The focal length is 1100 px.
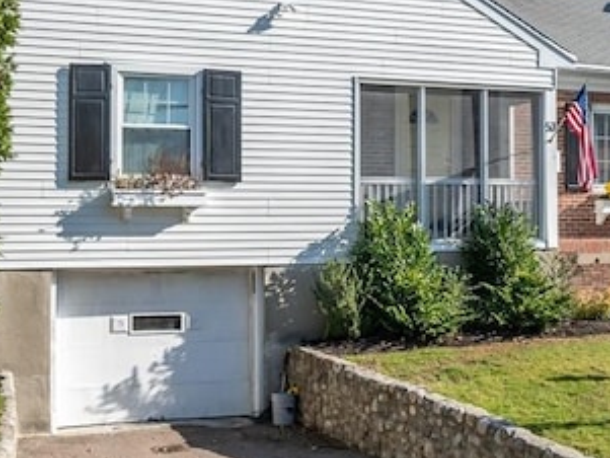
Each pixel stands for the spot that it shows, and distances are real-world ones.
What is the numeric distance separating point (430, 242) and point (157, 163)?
12.1 ft

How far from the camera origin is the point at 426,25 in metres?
14.6

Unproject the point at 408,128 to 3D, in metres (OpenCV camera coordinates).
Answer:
(1.52, -1.48, 16.11)

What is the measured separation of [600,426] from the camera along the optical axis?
31.2ft

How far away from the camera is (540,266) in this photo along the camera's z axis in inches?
566

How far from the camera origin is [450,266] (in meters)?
14.7

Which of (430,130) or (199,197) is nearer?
(199,197)

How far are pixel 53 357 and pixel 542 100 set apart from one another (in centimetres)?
725

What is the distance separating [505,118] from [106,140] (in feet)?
19.1

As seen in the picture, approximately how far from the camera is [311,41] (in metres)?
14.1

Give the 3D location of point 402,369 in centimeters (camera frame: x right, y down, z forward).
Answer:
(107, 155, 1216)

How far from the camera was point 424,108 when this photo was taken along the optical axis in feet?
48.5

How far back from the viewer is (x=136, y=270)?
13759mm

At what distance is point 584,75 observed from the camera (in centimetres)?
1575

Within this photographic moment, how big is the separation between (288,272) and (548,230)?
3731 mm

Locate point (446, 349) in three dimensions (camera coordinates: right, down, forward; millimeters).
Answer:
(1691, 1438, 13095)

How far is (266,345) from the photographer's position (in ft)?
46.3

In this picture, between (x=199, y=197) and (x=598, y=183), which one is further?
(x=598, y=183)

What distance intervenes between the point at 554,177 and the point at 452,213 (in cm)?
153

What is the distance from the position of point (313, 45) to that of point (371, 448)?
5.22 meters

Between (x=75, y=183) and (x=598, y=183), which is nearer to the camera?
(x=75, y=183)
